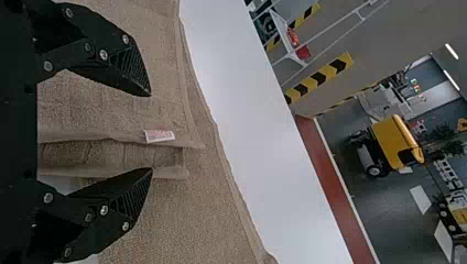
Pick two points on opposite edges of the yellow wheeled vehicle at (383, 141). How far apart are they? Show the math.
Actual span ≈ 73.5 cm
Opposite edges: (375, 123), (397, 169)
Apparent span = √((397 - 375)² + (169 - 123)²) = 51 px
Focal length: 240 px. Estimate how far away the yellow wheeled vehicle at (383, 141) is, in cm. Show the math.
Distance from the camera = focal length · actual span / apparent span = 240 · 73.5 / 51 = 345.9 cm
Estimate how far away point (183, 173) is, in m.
0.258
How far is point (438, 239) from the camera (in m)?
5.221
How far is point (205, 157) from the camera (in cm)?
29.1
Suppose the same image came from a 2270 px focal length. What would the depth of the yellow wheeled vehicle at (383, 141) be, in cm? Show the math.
Distance from the camera = focal length · actual span / apparent span = 2270 · 73.5 / 51 = 3271.5 cm
